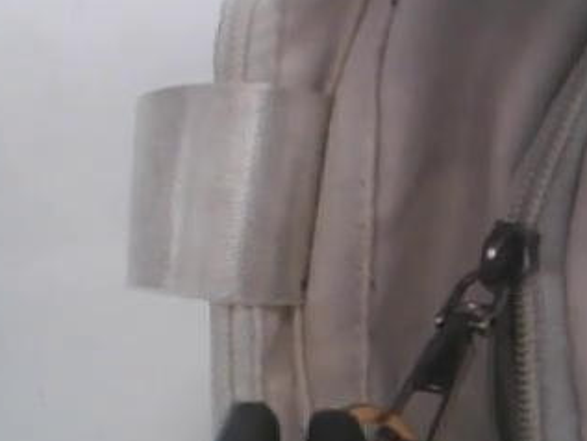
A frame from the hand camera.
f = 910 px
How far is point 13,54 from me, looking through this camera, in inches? ~12.3 in
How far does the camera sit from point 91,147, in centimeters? ~30.7 cm
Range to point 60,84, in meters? ~0.310 m
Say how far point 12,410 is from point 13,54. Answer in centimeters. ~11.9 cm
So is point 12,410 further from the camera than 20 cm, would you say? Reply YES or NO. YES
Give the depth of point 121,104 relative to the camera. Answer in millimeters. ~309 mm
